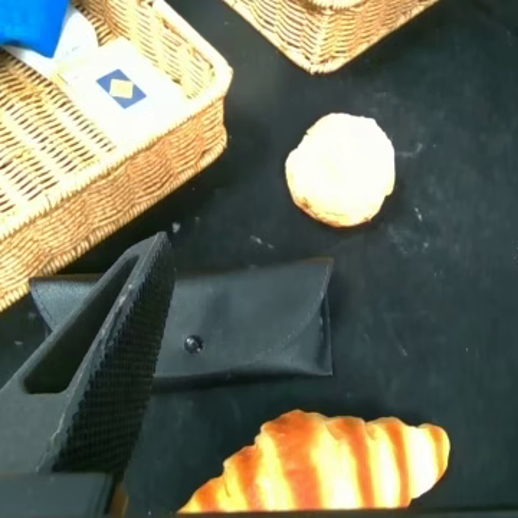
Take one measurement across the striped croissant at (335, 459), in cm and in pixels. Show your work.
Real size ≈ 12.3 cm
Edges: (225, 462), (447, 457)
Size in the image = √((447 - 225)² + (462 - 457)²) = 222 px
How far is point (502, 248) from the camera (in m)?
0.353
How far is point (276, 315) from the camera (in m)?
0.269
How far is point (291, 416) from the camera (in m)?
0.255
